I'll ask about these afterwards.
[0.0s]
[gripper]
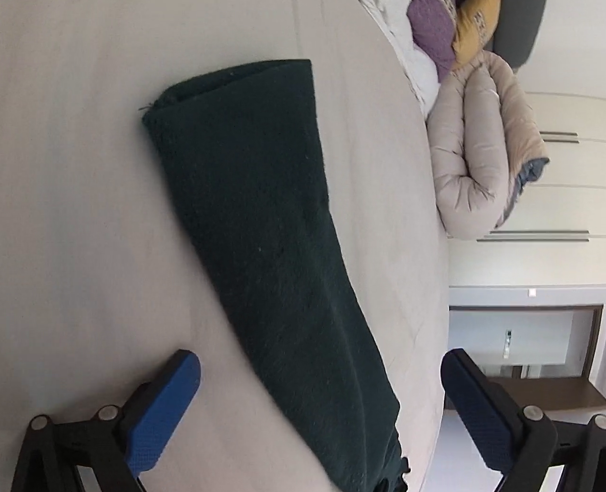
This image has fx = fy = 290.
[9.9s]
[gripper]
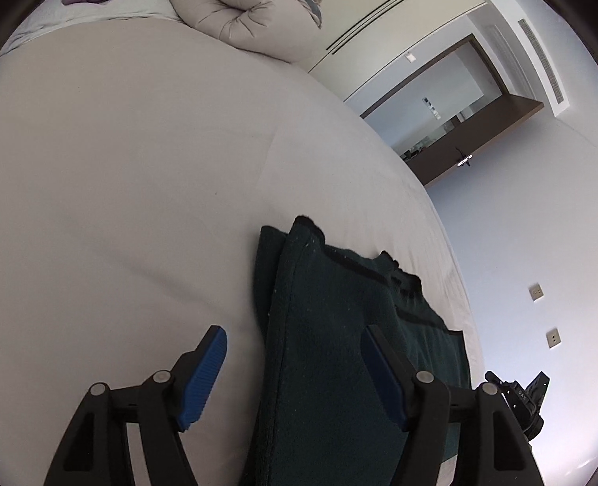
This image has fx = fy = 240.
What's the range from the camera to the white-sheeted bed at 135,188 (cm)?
roughly 14.5 cm
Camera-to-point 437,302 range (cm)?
roughly 42.8 cm
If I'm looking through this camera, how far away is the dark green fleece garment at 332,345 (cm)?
roughly 16.6 cm
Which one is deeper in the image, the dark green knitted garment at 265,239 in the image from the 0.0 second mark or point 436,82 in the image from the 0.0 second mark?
point 436,82 in the image from the 0.0 second mark
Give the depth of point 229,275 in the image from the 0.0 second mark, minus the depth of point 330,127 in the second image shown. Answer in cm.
-42.5 cm
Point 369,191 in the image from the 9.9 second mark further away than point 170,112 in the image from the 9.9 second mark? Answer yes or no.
yes
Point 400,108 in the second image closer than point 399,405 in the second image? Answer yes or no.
no
